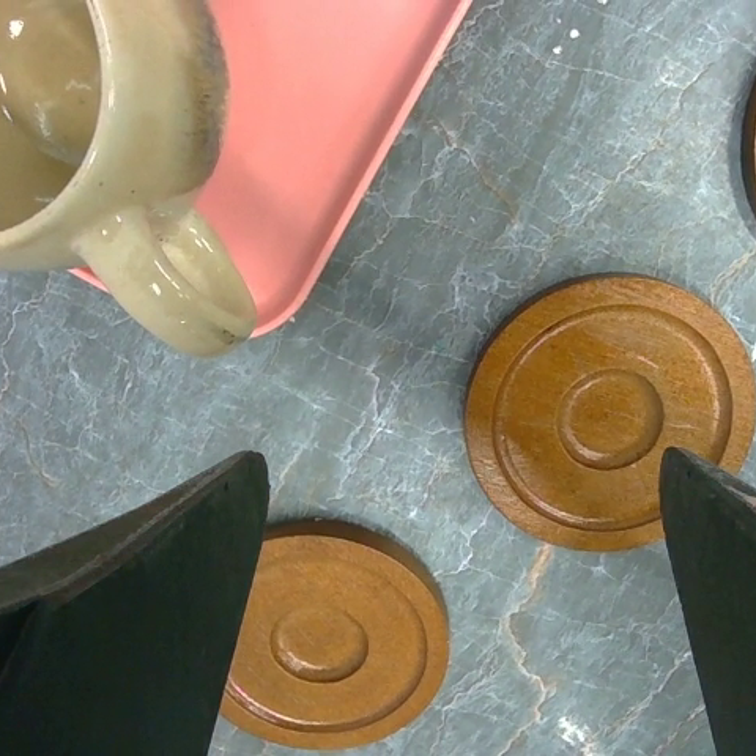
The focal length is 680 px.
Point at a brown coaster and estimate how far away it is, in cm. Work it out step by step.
Location: (613, 377)
Endpoints: (497, 507), (714, 312)
Size in pixels = sqrt((714 - 497)**2 + (507 - 312)**2) = 292 px
Physical size ~ 10.7 cm
Depth = focal length * physical size / size in pixels = 680 * 10.7 / 292 = 24.9 cm
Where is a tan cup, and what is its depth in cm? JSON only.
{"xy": [5, 122], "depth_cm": 21.4}
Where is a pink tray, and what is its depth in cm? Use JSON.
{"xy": [331, 59], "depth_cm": 21.9}
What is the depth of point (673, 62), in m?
0.225
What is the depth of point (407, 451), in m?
0.266
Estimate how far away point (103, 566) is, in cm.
8.5
